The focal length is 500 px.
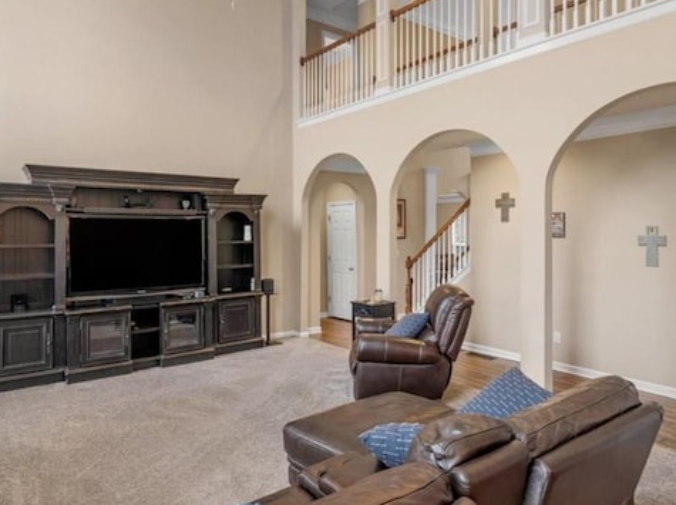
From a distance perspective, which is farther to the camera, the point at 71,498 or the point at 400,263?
the point at 400,263

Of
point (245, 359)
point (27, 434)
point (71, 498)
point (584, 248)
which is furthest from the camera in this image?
point (245, 359)

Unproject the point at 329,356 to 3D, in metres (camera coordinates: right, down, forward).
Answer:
(-0.08, 1.23, 6.09)

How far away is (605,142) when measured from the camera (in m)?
4.88

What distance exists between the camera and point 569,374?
5192 millimetres

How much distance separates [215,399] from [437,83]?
11.9 ft

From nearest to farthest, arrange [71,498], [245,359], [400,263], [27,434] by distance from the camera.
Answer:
[71,498]
[27,434]
[245,359]
[400,263]

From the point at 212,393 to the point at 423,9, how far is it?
4.47 metres

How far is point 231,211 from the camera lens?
6.32m

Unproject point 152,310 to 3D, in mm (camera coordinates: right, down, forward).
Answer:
(-2062, 643, 5889)

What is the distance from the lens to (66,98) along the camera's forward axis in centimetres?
561

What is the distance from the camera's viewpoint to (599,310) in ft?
16.5

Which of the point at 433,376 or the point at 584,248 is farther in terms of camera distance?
the point at 584,248

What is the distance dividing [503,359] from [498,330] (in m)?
0.36

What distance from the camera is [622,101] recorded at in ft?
11.5

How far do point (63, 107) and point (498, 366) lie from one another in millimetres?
5549

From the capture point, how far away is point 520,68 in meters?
4.07

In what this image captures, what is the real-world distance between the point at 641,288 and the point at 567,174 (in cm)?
140

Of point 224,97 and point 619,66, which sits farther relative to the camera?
point 224,97

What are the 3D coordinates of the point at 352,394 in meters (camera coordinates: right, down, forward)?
(0.14, 1.27, 4.61)

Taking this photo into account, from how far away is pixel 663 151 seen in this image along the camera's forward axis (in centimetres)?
443

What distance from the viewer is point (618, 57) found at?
3.40 m

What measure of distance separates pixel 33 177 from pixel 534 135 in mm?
4769
